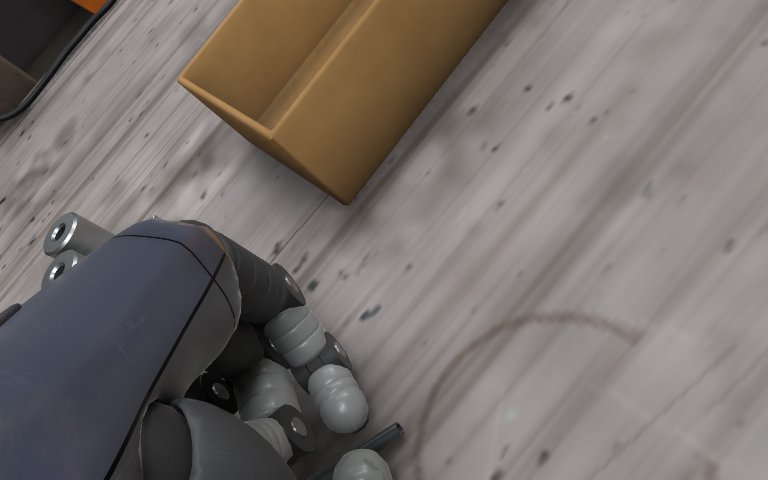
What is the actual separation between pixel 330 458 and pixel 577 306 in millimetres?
85

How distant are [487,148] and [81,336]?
14.8 centimetres

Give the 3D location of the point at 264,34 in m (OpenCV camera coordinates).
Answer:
(-0.052, -0.090, 0.269)

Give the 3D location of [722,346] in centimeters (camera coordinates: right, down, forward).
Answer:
(7.8, 2.4, 14.1)

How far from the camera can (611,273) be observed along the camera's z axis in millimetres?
163

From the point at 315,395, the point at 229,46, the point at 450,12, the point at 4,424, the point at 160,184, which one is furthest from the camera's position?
the point at 160,184

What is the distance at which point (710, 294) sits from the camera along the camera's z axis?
147mm

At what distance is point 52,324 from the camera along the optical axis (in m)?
0.093

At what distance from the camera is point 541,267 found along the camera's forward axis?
17.5 centimetres

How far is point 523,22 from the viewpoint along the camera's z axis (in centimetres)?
22.6

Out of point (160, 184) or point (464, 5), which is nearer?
point (464, 5)

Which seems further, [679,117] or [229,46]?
[229,46]

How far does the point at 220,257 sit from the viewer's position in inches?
5.23

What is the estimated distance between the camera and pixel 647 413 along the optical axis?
0.142m

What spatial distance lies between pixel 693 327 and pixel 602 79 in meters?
0.087

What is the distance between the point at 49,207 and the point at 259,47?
0.193m

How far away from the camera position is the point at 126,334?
9.6 cm

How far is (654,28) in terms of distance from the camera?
0.193m

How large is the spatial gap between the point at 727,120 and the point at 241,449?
5.86 inches

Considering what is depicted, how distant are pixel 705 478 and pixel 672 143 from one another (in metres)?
0.088

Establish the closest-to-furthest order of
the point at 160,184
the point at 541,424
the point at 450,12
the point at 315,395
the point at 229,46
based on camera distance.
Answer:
the point at 541,424, the point at 315,395, the point at 450,12, the point at 229,46, the point at 160,184

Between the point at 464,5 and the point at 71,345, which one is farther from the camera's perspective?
the point at 464,5

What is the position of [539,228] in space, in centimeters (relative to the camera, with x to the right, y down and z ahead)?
(4.6, -0.3, 18.1)
